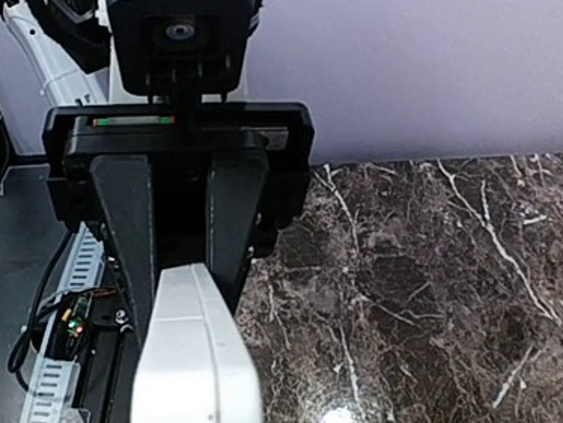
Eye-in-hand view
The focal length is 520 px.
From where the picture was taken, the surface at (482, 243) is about 0.594 meters away.
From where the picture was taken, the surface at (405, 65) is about 0.656 meters away.
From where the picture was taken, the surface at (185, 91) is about 0.154 meters away.
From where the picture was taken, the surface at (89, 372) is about 0.470 meters away.
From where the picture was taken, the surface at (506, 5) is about 0.608 meters away.
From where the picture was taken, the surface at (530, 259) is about 0.572 meters away.
